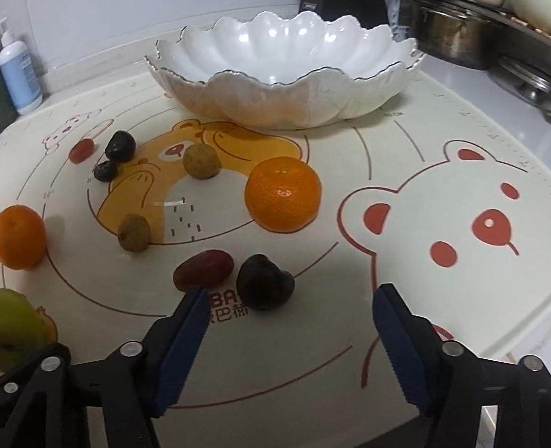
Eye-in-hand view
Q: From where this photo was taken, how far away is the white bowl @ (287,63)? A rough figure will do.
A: 36 centimetres
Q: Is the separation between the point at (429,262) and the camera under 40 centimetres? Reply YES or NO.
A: YES
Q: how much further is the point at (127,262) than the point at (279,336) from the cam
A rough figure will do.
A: 3 centimetres
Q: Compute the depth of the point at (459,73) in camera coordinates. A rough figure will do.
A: 39 centimetres
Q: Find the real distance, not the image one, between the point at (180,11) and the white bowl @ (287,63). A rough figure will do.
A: 26 centimetres
